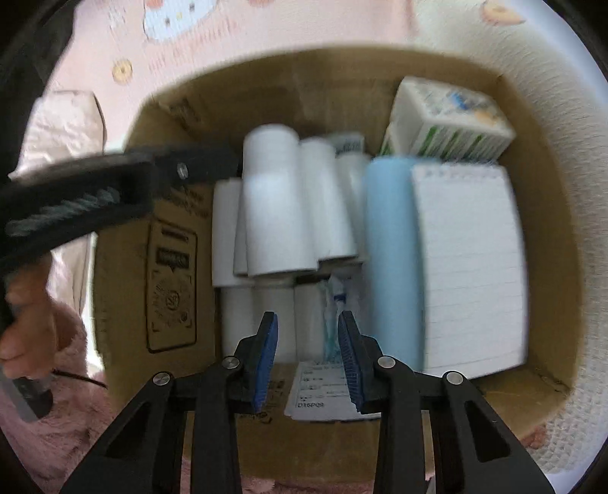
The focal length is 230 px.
Distance of the spot at (167, 266) from camera < 300mm? True or false?
True.
Which would the camera see as farther away: the spot at (135, 255) or the spot at (187, 238)?
spot at (187, 238)
What is the Euclidean distance between the spot at (187, 238) and the spot at (130, 287)? In mm, please.
77
Camera distance of the spot at (130, 287)? In mm, please.
129
100mm: is the spot at (307, 106) farther than that from the camera? True or false?
True.
